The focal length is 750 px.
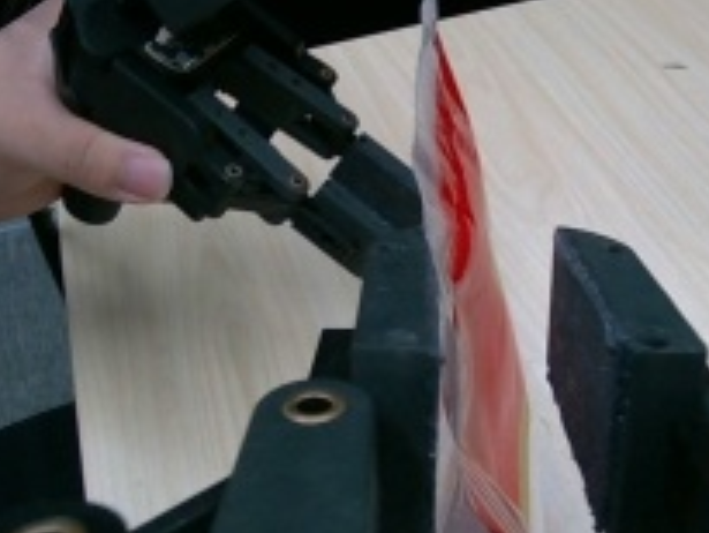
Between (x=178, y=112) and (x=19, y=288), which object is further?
(x=19, y=288)

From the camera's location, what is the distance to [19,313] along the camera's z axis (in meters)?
1.164

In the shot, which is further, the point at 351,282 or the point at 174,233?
the point at 174,233

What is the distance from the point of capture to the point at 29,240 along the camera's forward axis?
4.130 ft

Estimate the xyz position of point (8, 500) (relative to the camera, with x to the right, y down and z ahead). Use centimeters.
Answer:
(-16.5, 11.2, 38.2)

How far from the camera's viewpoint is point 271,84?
10.87 inches

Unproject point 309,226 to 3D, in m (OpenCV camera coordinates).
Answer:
(-0.015, -0.014, 0.261)

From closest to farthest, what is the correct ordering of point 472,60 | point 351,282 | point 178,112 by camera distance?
1. point 178,112
2. point 351,282
3. point 472,60

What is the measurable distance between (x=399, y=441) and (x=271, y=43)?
0.756ft

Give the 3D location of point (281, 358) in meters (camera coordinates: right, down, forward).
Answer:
(-0.031, 0.040, 0.339)

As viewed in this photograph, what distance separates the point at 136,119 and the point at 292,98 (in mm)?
59

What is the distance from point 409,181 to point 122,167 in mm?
102

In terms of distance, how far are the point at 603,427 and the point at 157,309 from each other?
1.013 ft

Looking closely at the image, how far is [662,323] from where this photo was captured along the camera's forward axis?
7.8 cm

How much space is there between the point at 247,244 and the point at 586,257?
30.6cm

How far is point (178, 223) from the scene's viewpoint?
0.402m

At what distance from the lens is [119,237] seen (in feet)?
1.307

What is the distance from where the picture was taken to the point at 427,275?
0.093 meters

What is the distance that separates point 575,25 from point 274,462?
0.497m

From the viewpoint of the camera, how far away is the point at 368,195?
28.4 centimetres

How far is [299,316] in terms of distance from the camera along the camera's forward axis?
0.354m

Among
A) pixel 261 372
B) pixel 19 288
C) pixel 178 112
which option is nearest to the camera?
pixel 178 112

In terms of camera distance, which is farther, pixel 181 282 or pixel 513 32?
pixel 513 32
